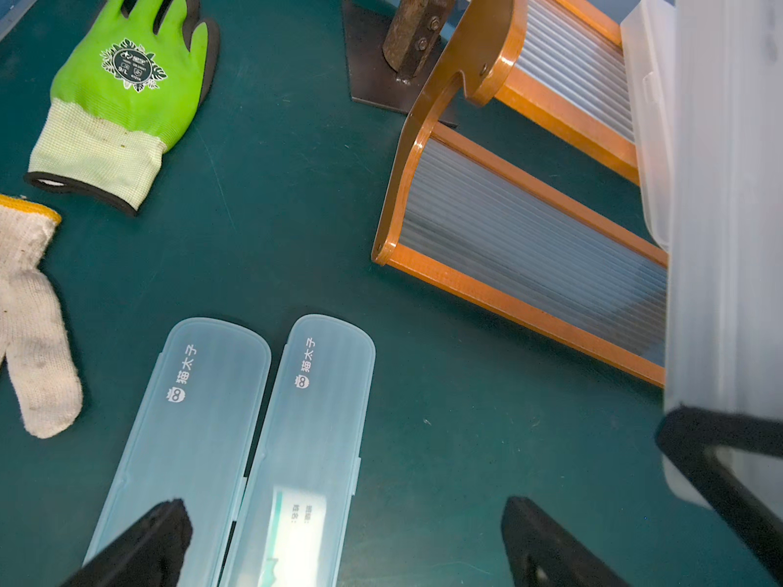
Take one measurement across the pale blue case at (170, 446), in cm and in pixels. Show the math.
Physical span ~ 7.3 cm
Edges: (130, 434), (244, 468)
Span in pixels = sqrt((244 - 130)**2 + (468 - 434)**2) = 119 px
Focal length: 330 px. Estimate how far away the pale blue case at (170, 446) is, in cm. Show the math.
Distance = focal length * physical span / span in pixels = 330 * 7.3 / 119 = 20.2 cm
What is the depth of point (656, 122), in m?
0.206
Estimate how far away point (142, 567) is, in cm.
7.2
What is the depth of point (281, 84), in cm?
33.3
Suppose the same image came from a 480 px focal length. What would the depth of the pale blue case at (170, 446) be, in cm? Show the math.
Distance = focal length * physical span / span in pixels = 480 * 7.3 / 119 = 29.4 cm
